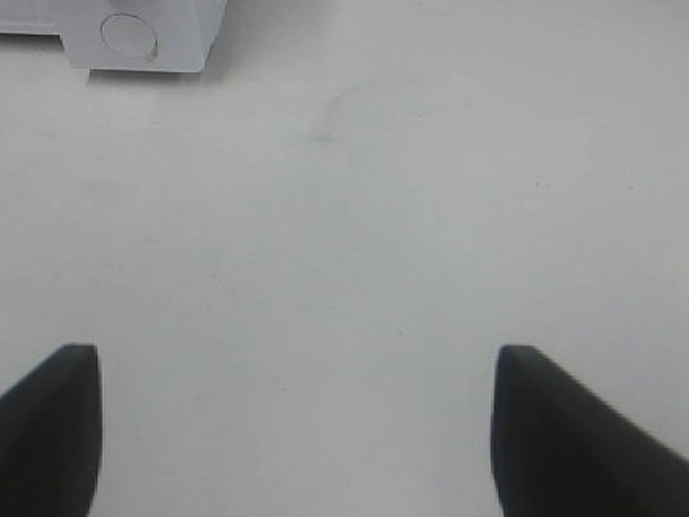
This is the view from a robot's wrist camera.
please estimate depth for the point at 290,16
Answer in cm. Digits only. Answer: 57.8
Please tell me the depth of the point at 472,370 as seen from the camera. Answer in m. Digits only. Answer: 0.396
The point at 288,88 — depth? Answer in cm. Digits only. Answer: 52.8
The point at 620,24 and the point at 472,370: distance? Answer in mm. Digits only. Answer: 315
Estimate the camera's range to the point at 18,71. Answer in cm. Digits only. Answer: 53.8
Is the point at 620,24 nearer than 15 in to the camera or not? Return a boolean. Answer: False
